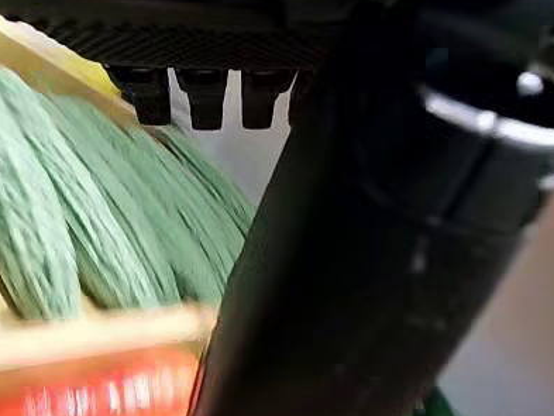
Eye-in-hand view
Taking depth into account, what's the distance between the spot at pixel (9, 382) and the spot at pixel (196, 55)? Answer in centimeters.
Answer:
It's about 16cm.
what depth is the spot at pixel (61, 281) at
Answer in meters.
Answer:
Estimated at 0.24m.
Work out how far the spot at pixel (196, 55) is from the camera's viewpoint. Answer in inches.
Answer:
3in or so.
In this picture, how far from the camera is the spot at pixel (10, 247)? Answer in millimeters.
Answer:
The camera is 228mm from the spot at pixel (10, 247).
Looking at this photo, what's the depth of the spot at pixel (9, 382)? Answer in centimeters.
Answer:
It's 16cm away.
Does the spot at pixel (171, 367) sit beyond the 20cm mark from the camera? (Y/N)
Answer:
Y
